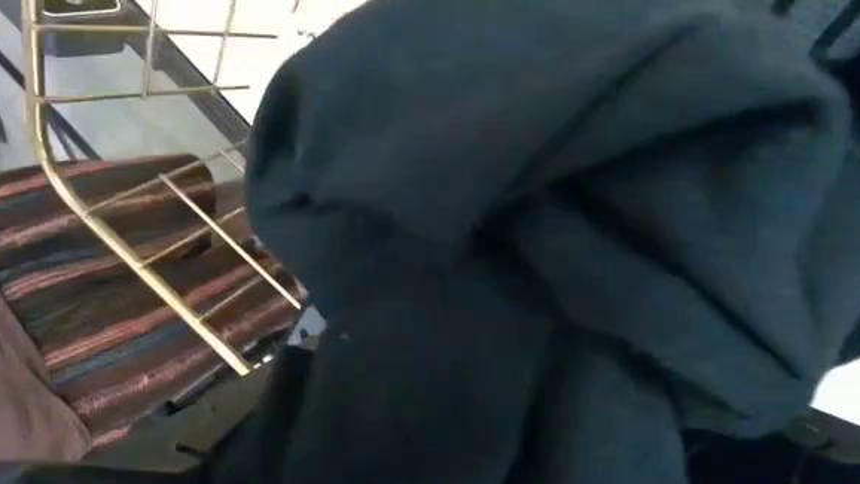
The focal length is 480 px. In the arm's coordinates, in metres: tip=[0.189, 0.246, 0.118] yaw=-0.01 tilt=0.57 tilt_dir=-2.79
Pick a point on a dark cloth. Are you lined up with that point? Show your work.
Dark cloth: at (649, 328)
Going straight down, the gripper lands at: (480, 352)
Offset right in the image ≈ 0.033 m
Offset up in the image ≈ 0.028 m
Image right, in the arm's axes = (cos(yaw), sin(yaw)) = (cos(-0.01), sin(-0.01)) = (1.000, -0.010)
Image up, in the arm's axes = (-sin(yaw), cos(yaw)) = (0.010, 1.000)
Move = offset right · image right + offset up · image up = 0.033 · (1.000, -0.010) + 0.028 · (0.010, 1.000) = (0.033, 0.028) m
New position = tip + move = (0.189, 0.246) + (0.033, 0.028) = (0.222, 0.274) m
Distance to move = √(0.033² + 0.028²) = 0.043 m
Lined up (within 0.02 m)? 0.043 ≥ 0.02, so no
